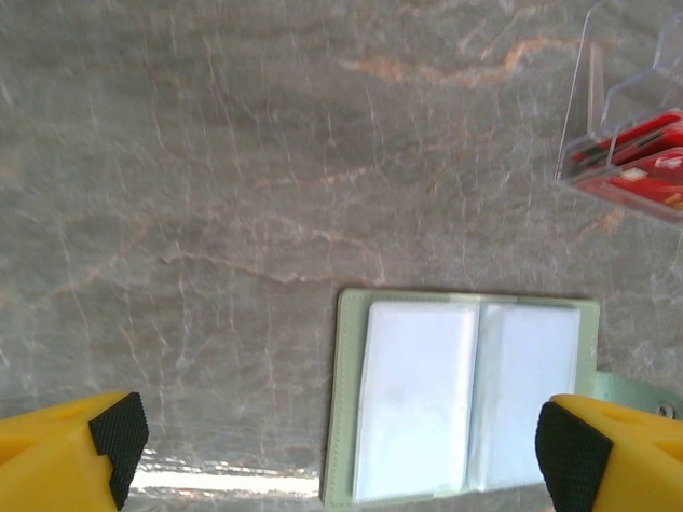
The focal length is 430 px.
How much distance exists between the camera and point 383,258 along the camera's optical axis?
204 mm

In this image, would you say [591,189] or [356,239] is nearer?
[356,239]

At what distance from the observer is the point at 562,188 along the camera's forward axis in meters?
0.240

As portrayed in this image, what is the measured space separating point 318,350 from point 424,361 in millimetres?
52

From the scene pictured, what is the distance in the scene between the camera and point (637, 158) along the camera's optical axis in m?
0.210

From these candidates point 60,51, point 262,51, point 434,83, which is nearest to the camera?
point 60,51

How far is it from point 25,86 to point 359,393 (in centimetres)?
18.3

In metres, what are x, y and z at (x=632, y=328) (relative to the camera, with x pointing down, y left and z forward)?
(0.045, -0.181, 0.264)

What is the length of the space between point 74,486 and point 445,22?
0.759 feet

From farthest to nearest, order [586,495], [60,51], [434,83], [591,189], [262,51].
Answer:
1. [591,189]
2. [434,83]
3. [262,51]
4. [60,51]
5. [586,495]

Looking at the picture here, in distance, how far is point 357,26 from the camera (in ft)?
0.642

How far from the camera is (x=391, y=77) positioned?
0.202m

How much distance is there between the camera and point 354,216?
0.199m

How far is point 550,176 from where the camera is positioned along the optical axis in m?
0.237

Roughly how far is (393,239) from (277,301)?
63mm

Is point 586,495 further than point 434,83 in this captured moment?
No

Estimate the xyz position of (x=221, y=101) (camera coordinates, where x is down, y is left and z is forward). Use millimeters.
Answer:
(-65, 50, 177)

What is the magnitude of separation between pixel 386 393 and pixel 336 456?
1.49 inches

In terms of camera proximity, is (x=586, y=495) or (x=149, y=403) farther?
(x=149, y=403)

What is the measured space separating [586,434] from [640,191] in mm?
207

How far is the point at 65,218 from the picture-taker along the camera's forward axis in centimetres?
15.9

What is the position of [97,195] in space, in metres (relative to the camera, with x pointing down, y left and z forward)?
(-0.023, 0.095, 0.162)

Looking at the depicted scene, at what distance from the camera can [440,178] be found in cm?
21.4
